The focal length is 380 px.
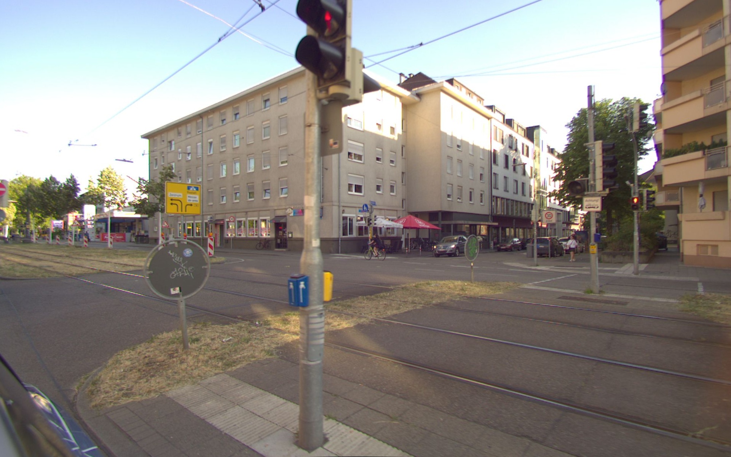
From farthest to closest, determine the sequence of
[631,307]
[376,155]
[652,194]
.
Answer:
[376,155], [652,194], [631,307]

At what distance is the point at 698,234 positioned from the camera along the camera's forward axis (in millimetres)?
17663

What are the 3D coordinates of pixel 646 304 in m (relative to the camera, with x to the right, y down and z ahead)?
(5.70, 1.48, 7.54)

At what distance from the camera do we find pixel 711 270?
15605 mm

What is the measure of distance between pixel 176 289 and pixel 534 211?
1695 cm

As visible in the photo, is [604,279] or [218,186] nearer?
[604,279]

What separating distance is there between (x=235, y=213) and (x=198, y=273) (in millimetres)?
25221

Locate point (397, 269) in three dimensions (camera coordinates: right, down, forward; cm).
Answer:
(165, 182, 1671)

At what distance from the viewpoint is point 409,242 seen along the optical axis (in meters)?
33.6

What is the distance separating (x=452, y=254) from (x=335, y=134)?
27011mm

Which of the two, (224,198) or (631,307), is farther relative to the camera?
(224,198)

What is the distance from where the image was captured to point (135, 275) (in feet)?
42.9

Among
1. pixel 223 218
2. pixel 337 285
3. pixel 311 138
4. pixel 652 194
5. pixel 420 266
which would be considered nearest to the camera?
pixel 311 138

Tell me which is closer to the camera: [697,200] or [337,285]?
[337,285]

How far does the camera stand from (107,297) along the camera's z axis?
28.0 ft

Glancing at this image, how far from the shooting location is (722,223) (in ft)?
54.3

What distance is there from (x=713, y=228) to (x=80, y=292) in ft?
78.5

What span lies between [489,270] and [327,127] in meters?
16.0

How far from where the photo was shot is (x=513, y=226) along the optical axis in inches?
2087

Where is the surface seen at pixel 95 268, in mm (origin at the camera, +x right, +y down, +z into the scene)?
(-11984, 1814, 17212)

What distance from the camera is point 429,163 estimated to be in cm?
3773

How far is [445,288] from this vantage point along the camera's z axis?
9.49 m

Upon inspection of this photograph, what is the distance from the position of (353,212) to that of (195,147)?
23.4m
